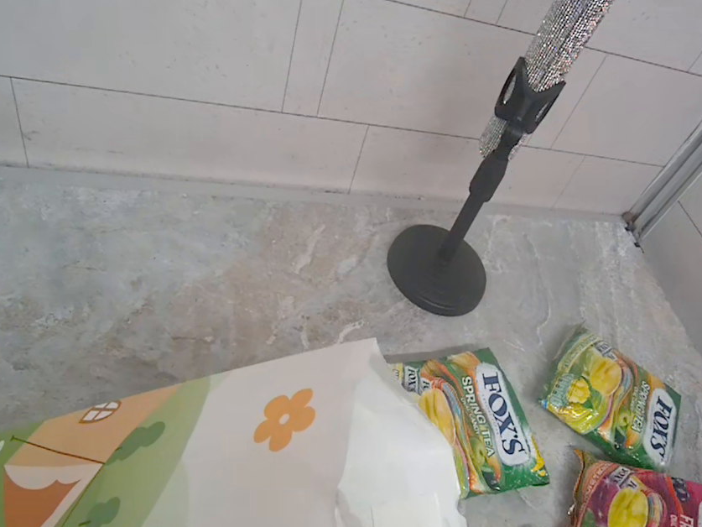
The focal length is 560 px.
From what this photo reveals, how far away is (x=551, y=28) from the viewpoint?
1.470ft

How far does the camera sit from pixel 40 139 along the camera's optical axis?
56.2cm

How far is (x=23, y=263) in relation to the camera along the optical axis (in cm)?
48.3

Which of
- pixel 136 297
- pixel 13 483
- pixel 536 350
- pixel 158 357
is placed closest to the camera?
pixel 13 483

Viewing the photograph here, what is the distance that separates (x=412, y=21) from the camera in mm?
558

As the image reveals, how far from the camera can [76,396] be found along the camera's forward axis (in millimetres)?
424

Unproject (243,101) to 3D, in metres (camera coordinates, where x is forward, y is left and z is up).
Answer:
(0.578, 0.101, 0.141)

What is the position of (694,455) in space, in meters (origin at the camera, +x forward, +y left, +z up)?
(0.543, -0.362, -0.190)

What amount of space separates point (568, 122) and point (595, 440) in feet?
1.185

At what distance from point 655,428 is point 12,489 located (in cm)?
54.8

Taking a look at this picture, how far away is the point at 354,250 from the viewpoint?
592 millimetres

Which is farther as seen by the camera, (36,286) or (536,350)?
(536,350)

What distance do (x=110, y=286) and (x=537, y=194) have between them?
1.766 feet

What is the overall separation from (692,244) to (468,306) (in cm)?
40.1

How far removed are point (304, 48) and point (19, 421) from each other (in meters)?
0.376

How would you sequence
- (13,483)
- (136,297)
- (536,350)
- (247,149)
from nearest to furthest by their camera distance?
(13,483) → (136,297) → (536,350) → (247,149)

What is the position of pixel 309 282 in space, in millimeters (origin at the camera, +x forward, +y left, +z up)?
(548, 39, -21)

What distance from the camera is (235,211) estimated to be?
580 millimetres

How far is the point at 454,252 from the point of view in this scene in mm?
595

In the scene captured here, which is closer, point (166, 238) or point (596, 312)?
point (166, 238)

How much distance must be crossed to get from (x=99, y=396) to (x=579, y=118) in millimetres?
588

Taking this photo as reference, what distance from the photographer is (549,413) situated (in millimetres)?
528

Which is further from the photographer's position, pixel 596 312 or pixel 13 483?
pixel 596 312
